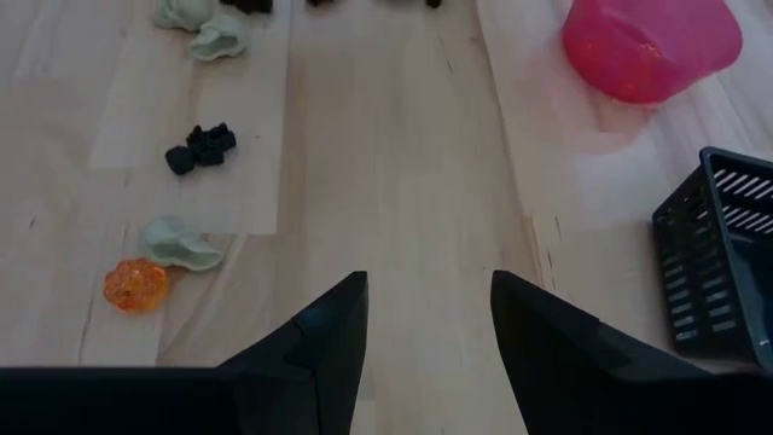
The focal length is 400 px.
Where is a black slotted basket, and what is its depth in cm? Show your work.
Pixel: (713, 221)
Edge pixels: (712, 148), (712, 358)
Size in the image = 358 - 148 = 210 px
Physical size ≈ 10.5 cm
Distance = focal length × physical size / size in the image = 400 × 10.5 / 210 = 20.0 cm
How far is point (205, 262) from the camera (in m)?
0.180
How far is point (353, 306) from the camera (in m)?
0.084
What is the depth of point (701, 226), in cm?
19.9
